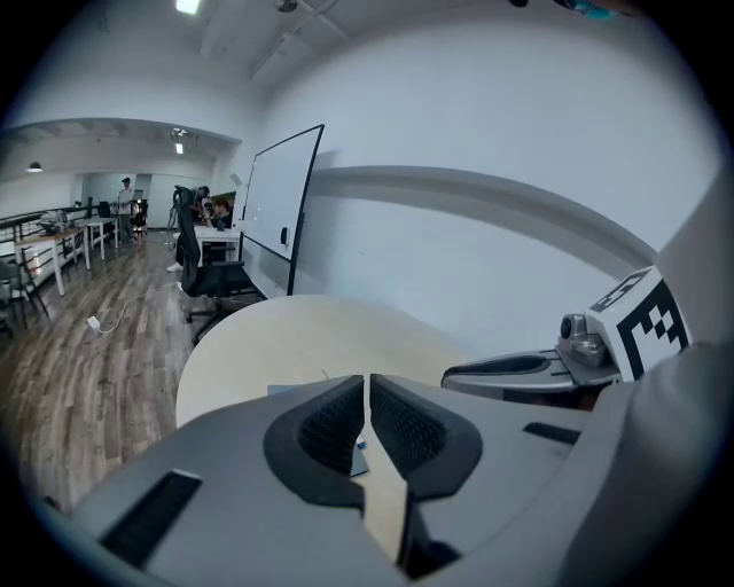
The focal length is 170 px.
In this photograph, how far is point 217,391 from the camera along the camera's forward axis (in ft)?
0.949

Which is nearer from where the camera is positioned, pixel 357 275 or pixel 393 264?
pixel 393 264

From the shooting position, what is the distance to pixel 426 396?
0.074 meters

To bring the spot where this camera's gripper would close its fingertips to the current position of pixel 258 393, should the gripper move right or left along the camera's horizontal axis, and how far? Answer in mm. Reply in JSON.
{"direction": "left", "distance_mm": 255}

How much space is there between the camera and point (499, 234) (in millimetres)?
698

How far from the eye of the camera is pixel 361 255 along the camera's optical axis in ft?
3.914

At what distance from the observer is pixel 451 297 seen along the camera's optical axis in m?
0.874

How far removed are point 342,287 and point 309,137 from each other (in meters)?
1.146

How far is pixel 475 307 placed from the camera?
2.638 ft

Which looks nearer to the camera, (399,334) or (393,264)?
(399,334)

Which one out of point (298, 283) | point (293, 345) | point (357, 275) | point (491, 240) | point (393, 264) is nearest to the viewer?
point (293, 345)

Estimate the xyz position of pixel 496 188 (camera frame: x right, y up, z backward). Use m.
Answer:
(0.623, 0.495, -0.647)

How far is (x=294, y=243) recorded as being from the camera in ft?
3.574

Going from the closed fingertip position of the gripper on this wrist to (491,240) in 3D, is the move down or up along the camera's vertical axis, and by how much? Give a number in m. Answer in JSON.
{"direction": "up", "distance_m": 0.304}

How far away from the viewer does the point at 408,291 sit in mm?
1018

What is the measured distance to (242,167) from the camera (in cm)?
211.7

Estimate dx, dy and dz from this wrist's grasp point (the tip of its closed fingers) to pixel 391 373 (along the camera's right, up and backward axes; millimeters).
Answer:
(72, -205, -405)

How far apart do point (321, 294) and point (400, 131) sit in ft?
4.306

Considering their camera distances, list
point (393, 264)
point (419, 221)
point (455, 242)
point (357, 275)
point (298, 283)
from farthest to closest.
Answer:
point (298, 283), point (357, 275), point (393, 264), point (419, 221), point (455, 242)

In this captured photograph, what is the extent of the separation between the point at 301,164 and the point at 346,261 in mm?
782

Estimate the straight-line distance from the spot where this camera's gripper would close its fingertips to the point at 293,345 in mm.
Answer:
496

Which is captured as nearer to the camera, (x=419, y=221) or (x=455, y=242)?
(x=455, y=242)

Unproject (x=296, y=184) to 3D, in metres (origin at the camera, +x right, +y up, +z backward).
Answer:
(-0.483, 0.746, -1.045)

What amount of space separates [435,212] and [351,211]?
0.612 m

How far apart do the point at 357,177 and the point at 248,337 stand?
122.8 centimetres

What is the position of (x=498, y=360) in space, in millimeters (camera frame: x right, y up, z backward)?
(137, -72, -148)

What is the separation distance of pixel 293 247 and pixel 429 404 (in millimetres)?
1204
